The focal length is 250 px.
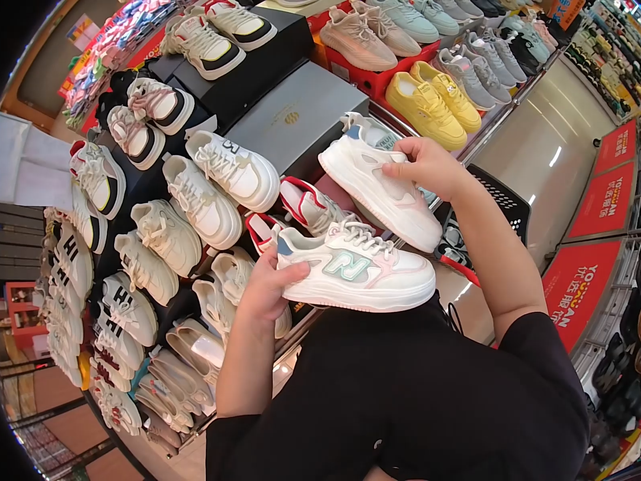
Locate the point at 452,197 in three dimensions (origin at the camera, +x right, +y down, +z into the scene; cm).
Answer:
(18.6, -6.3, 31.0)

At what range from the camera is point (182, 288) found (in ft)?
1.808

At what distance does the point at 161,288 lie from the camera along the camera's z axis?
458 mm

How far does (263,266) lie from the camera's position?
0.356m

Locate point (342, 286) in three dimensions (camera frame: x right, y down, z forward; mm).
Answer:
(29, 60, 318)

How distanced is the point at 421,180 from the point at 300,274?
0.685ft

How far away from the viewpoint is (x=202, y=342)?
55.0 centimetres

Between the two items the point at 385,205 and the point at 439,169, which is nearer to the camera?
the point at 439,169

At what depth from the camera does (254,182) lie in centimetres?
44.4

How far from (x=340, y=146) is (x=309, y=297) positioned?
0.222 meters

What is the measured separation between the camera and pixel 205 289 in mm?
574

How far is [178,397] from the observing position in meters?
0.576

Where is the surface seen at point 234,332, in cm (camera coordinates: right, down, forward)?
(-13.3, 13.6, 33.8)

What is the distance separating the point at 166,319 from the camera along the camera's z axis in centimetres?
52.9

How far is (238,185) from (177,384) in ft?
2.082

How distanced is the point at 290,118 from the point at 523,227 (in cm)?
102.9

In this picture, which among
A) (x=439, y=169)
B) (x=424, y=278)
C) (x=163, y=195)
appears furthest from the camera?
(x=163, y=195)

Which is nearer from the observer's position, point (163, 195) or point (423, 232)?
point (423, 232)

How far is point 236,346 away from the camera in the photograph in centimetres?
33.2

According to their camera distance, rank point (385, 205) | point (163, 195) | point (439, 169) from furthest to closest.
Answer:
point (163, 195) → point (385, 205) → point (439, 169)

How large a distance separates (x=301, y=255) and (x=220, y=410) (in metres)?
0.307

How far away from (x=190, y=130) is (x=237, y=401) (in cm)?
54.6
